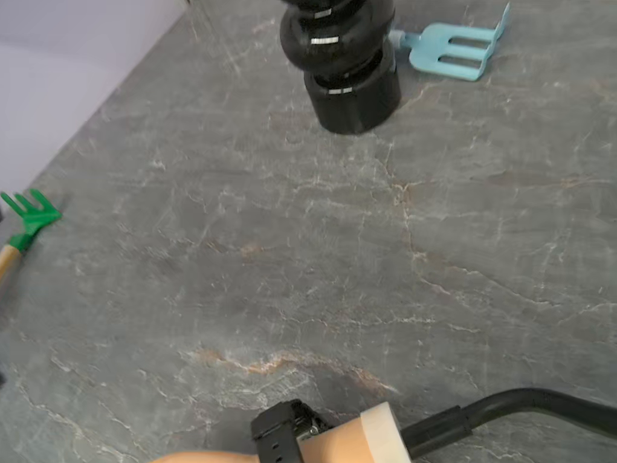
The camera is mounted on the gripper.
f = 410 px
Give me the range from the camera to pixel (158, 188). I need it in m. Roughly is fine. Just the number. 0.49
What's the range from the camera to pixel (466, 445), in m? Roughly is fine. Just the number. 0.25
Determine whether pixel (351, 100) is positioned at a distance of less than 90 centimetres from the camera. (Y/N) Y.
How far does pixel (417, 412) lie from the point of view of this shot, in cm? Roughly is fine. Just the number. 27
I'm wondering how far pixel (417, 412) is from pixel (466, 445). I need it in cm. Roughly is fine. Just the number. 3
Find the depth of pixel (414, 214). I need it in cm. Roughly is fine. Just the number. 35
